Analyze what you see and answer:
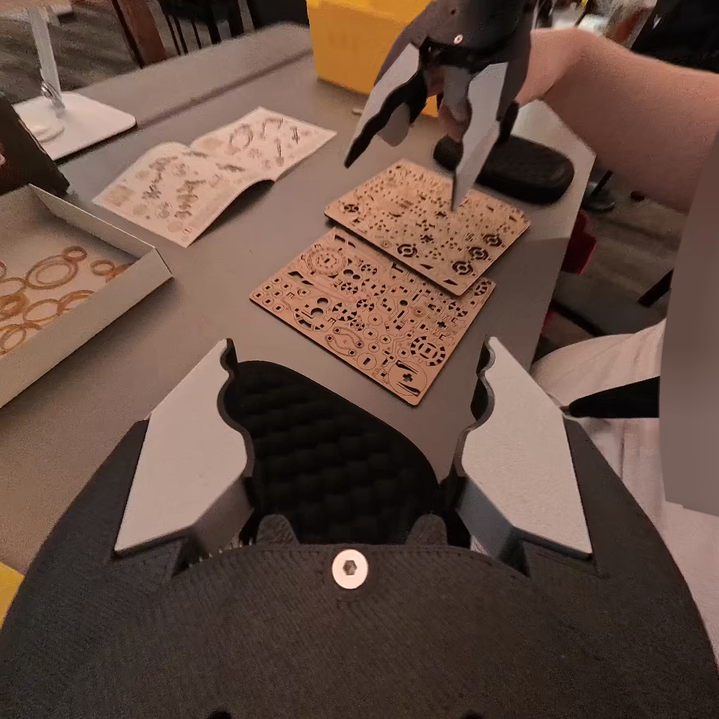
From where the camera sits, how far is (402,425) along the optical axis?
0.739 ft

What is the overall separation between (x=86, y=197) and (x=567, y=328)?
4.773 ft

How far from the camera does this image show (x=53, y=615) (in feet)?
0.16

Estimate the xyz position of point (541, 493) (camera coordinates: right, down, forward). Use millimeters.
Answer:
(39, 29, 65)

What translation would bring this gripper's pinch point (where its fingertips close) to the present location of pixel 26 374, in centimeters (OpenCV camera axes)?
(-23.7, 2.5, 6.3)

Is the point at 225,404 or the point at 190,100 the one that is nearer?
the point at 225,404

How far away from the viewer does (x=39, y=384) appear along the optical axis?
0.737 ft

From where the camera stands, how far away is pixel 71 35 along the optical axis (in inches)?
99.54

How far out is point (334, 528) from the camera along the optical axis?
0.17m

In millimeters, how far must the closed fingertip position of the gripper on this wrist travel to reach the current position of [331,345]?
105

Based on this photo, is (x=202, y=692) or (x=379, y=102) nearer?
(x=202, y=692)

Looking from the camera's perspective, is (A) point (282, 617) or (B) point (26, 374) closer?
(A) point (282, 617)

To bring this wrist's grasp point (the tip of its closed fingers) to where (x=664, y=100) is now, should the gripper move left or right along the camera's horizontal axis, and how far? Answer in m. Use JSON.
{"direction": "right", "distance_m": 0.266}

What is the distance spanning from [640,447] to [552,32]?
0.34 meters

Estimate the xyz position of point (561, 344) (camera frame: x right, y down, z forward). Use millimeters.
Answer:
(798, -59, 1194)

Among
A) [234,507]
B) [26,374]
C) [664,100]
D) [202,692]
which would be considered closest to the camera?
[202,692]

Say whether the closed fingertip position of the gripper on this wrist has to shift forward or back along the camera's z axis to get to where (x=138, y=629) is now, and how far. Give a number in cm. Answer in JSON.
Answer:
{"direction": "back", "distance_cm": 10.9}

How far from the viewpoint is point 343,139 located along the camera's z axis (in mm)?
445

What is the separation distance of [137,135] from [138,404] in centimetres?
41.8

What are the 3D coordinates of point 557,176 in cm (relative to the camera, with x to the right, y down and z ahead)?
(25.5, -23.4, 38.7)

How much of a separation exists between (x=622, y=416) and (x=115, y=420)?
348mm

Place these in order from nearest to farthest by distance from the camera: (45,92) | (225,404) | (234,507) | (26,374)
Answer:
(234,507)
(225,404)
(26,374)
(45,92)

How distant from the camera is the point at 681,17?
1.20 meters

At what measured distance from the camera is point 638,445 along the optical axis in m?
0.19

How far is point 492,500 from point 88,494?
8.8 centimetres

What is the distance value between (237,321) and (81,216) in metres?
0.19

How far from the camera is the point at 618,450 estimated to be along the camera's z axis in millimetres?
195
